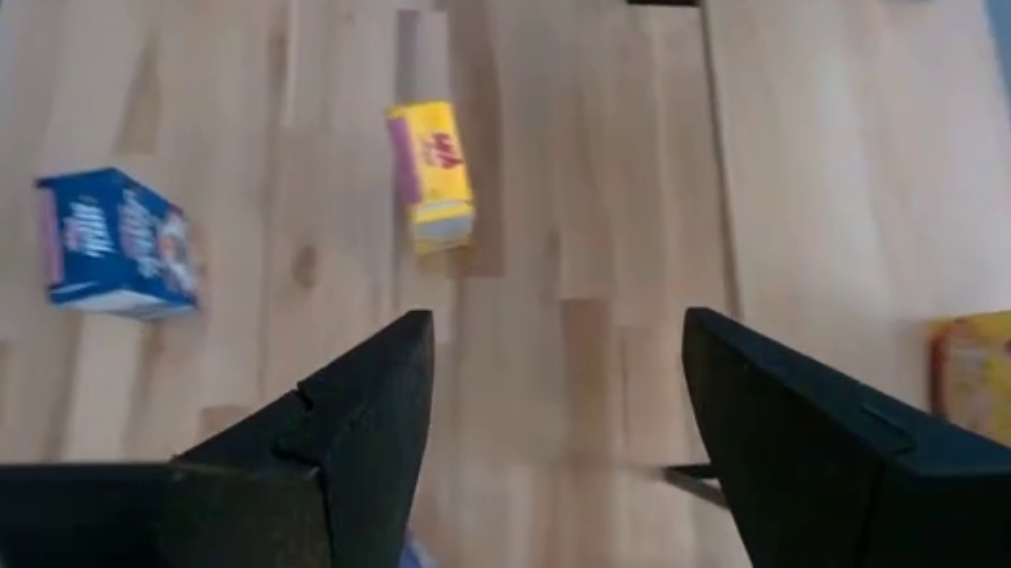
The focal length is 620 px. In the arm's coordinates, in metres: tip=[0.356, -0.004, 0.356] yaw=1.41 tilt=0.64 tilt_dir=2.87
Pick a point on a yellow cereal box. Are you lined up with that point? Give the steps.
Yellow cereal box: pixel (423, 129)
Where the gripper would land if lowered vertically: (482, 385)
Offset right in the image ≈ -0.044 m
Offset up in the image ≈ 0.145 m
Image right, in the arm's axes = (cos(yaw), sin(yaw)) = (cos(1.41), sin(1.41)) = (0.160, 0.987)
Image up, in the arm's axes = (-sin(yaw), cos(yaw)) = (-0.987, 0.160)
Move = offset right * image right + offset up * image up = -0.044 * (0.160, 0.987) + 0.145 * (-0.987, 0.160) = (-0.150, -0.020) m
Target = tip + move = (0.356, -0.004) + (-0.150, -0.020) = (0.206, -0.024) m
Length of the move = sqrt((-0.150)^2 + (-0.020)^2) = 0.151 m
Lined up (within 0.02 m)? 0.151 >= 0.02, so no
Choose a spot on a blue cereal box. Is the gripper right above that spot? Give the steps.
Blue cereal box: pixel (114, 230)
Where the gripper would land if lowered vertically: (482, 385)
Offset right in the image ≈ -0.212 m
Offset up in the image ≈ 0.079 m
Image right, in the arm's axes = (cos(yaw), sin(yaw)) = (cos(1.41), sin(1.41)) = (0.160, 0.987)
Image up, in the arm's axes = (-sin(yaw), cos(yaw)) = (-0.987, 0.160)
Move = offset right * image right + offset up * image up = -0.212 * (0.160, 0.987) + 0.079 * (-0.987, 0.160) = (-0.112, -0.197) m
Target = tip + move = (0.356, -0.004) + (-0.112, -0.197) = (0.244, -0.201) m
Length of the move = sqrt((-0.112)^2 + (-0.197)^2) = 0.227 m
Lined up (within 0.02 m)? 0.227 >= 0.02, so no
